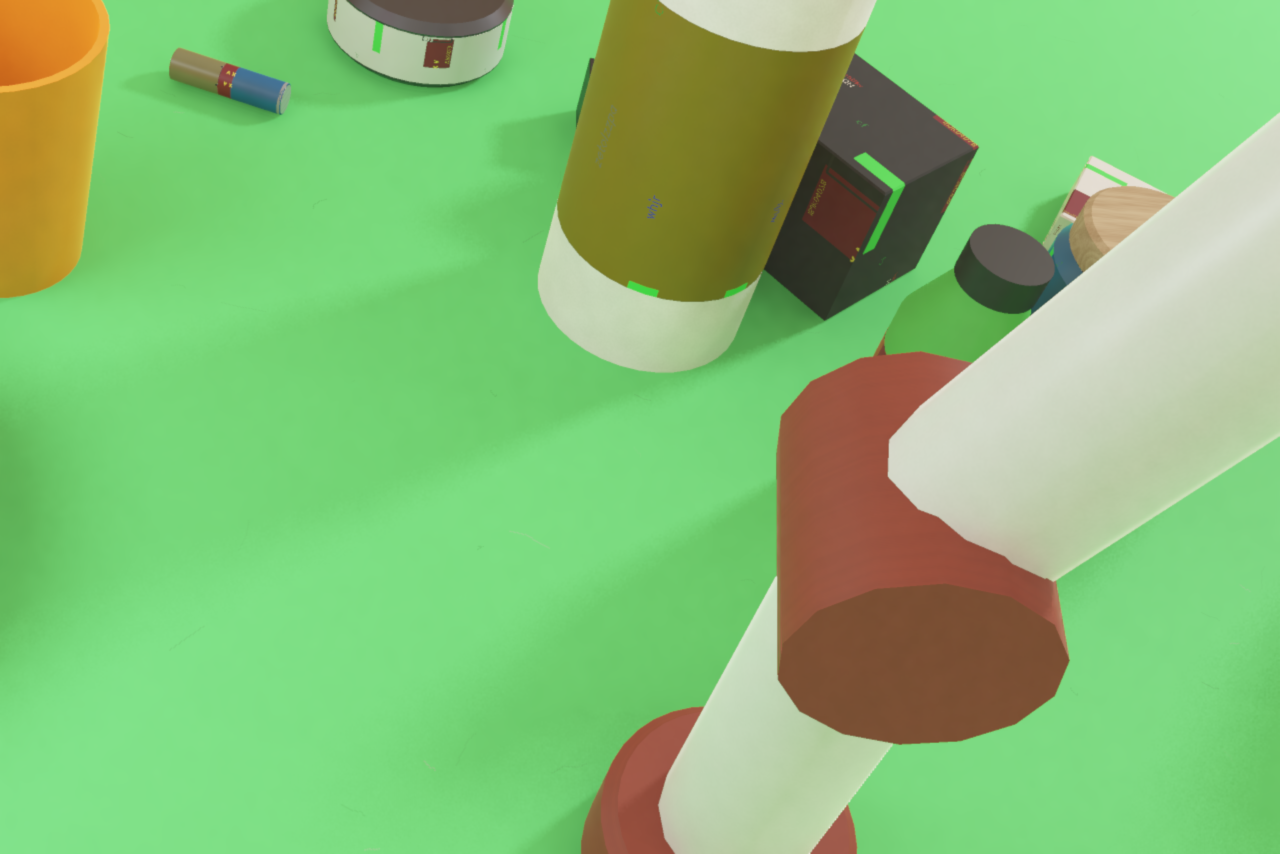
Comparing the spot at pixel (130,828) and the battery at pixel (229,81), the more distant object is the battery at pixel (229,81).
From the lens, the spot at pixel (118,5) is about 64.3 cm away.
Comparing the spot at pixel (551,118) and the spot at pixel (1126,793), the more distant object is the spot at pixel (551,118).
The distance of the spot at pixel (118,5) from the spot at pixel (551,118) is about 20.2 cm.
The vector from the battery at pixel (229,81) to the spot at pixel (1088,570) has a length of 41.3 cm.
